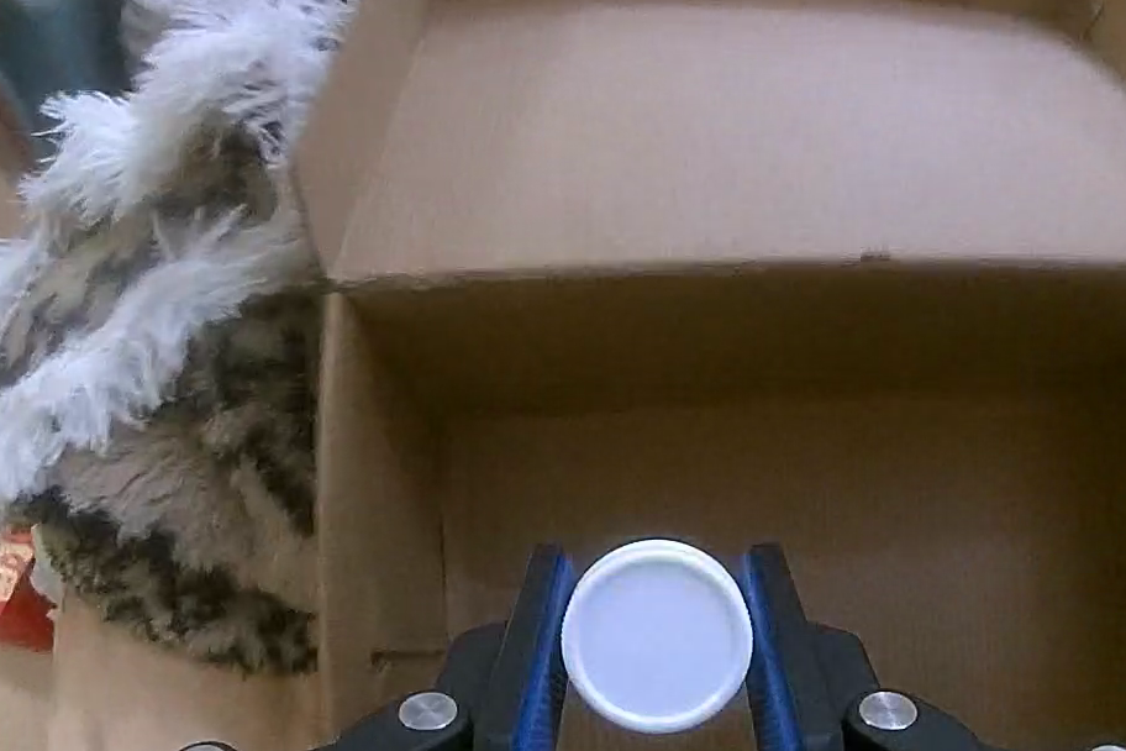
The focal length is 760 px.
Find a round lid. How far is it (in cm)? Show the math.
Location: (656, 634)
Endpoints: (561, 637), (753, 637)
Apparent size = 753 − 561 = 192 px
True size ≈ 2.4 cm
Distance from the camera = focal length × true size / apparent size = 760 × 2.4 / 192 = 9.5 cm
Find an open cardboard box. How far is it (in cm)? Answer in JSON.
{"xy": [785, 272], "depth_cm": 16.9}
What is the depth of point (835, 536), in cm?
24.9
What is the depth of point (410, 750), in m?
0.069
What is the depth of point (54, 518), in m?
0.200
